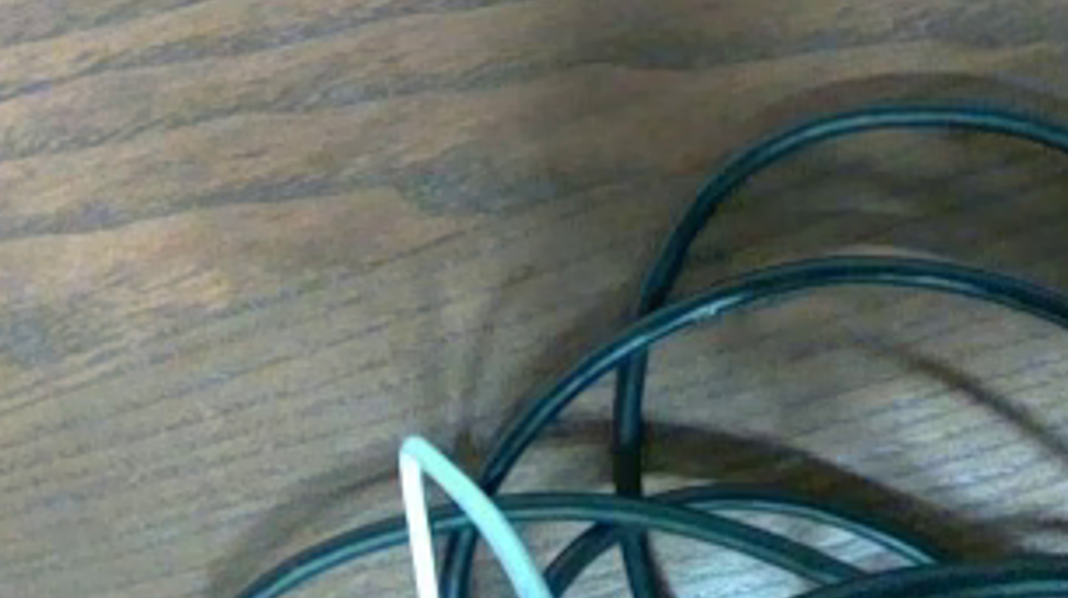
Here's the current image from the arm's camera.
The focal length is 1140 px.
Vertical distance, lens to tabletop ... 0.187 metres.
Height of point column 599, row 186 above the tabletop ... 0.000 metres.
